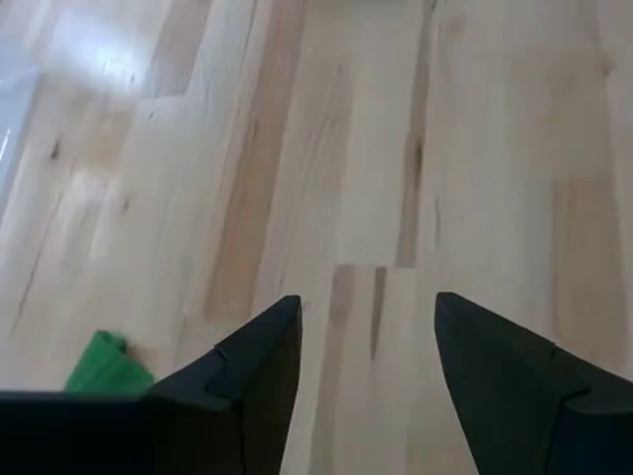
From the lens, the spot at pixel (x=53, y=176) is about 332 mm away.
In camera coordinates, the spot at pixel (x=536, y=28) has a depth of 241 mm.
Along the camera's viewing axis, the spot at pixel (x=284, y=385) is 85 mm out.
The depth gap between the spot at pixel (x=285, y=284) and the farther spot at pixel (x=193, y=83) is 85 mm.
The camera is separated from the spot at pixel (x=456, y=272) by 206 mm.
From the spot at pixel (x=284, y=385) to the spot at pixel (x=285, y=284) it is 149 mm.
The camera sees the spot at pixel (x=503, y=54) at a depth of 242 mm.
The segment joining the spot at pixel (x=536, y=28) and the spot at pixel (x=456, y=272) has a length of 153 mm.
